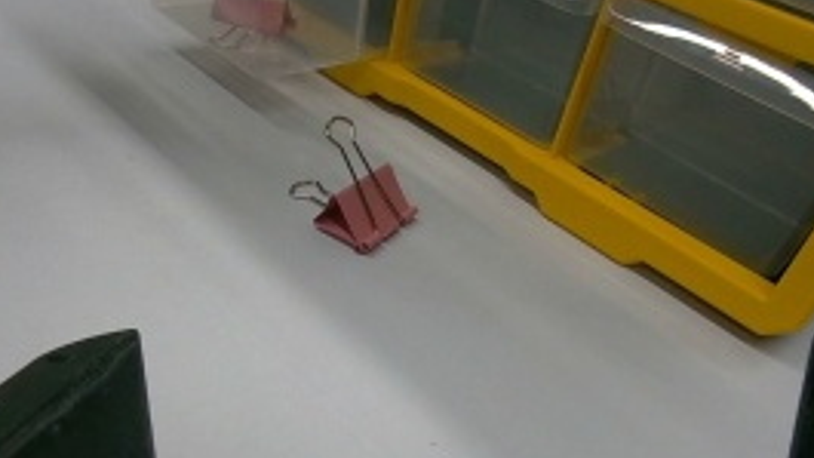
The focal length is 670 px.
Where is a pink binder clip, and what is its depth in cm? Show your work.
Pixel: (367, 213)
Edges: (313, 221), (371, 170)
Size in the image = sqrt((371 - 313)**2 + (221 - 170)**2) = 77 px
Actual size ~ 3.3 cm
Depth = focal length * actual size / size in the image = 670 * 3.3 / 77 = 28.7 cm
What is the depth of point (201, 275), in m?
0.251
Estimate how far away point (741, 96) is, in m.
0.263
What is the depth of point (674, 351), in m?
0.270
